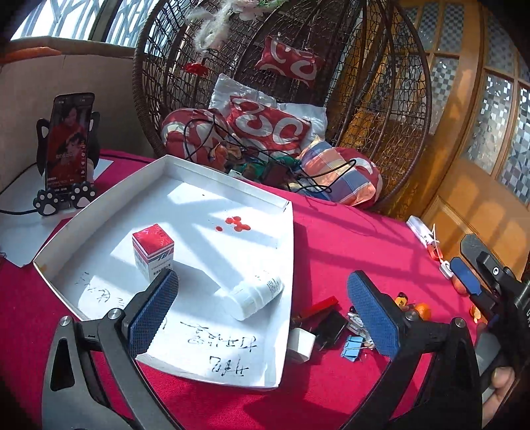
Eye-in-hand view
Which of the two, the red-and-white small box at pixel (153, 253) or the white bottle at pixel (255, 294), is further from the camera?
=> The white bottle
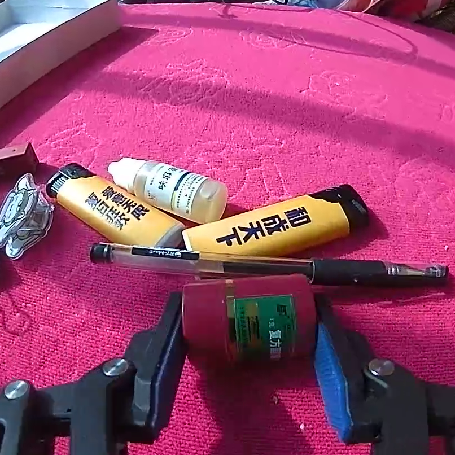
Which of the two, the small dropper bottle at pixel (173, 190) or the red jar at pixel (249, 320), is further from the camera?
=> The small dropper bottle
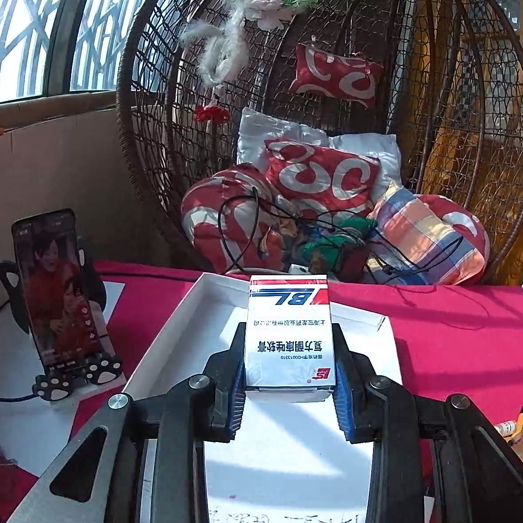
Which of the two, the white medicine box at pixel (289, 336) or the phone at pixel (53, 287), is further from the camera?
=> The phone
